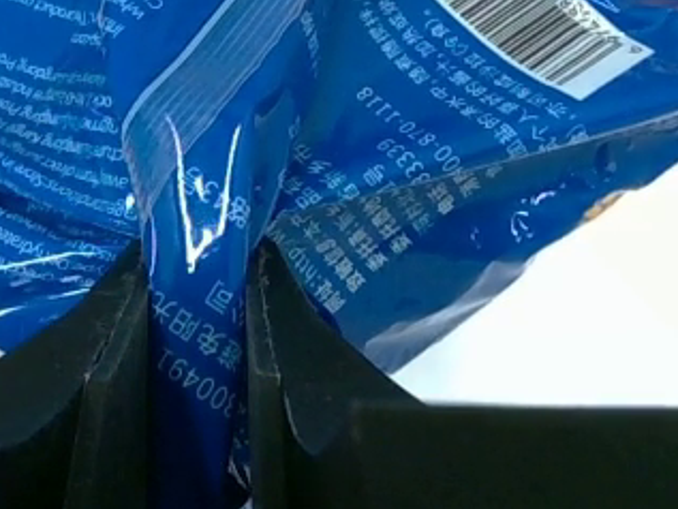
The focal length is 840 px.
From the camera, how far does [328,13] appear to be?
15.0cm

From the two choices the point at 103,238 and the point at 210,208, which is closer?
the point at 210,208

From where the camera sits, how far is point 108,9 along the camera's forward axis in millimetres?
137

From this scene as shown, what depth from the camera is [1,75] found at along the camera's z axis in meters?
0.163

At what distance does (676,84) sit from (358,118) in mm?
60

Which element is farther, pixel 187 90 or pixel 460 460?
pixel 187 90

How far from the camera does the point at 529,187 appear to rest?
0.168 meters

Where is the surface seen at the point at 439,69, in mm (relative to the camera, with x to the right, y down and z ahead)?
(19, -35, 159)

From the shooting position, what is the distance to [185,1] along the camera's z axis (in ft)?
0.440

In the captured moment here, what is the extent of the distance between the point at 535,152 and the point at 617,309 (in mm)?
242

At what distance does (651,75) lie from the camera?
0.162 metres

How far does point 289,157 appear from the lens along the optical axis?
0.457ft

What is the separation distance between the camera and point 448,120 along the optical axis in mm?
156

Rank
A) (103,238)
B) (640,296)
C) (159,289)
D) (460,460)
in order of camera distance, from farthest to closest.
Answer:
(640,296)
(103,238)
(159,289)
(460,460)

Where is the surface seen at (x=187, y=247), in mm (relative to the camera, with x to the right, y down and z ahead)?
(-22, -1, 121)

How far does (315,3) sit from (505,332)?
263 mm

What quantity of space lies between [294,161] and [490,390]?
26.2 centimetres

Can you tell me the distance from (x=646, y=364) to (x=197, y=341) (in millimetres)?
311

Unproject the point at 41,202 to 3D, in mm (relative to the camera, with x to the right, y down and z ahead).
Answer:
(-56, -10, 154)

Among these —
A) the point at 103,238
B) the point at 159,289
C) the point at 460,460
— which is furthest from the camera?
the point at 103,238

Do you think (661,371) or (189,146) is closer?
(189,146)

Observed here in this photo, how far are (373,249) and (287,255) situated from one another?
0.019m

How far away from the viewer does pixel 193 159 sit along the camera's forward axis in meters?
0.123
